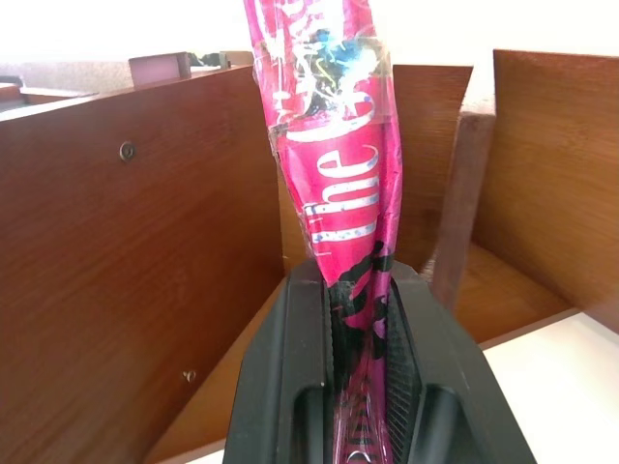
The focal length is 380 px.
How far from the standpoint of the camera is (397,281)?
77 mm

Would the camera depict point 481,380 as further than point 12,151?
No

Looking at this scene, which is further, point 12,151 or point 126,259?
point 126,259

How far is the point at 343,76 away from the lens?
0.06 meters

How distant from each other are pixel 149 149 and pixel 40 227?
0.06m

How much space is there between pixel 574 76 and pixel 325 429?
30.1cm

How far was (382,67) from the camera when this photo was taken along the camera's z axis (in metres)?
0.07

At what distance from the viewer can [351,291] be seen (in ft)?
0.23

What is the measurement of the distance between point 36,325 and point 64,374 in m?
0.03

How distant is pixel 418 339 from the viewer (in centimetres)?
6.5

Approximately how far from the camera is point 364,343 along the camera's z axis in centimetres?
7.6

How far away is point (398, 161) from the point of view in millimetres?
72

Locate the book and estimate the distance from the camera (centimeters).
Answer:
[334,184], 6.6 centimeters

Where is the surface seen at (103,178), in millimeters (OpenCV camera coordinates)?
(-87, -23, 160)

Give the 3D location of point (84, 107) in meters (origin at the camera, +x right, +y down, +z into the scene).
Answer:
(-0.085, -0.048, 0.143)

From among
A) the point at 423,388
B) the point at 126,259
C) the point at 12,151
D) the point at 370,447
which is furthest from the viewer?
the point at 126,259

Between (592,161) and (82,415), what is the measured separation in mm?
348

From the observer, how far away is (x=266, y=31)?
0.07 m
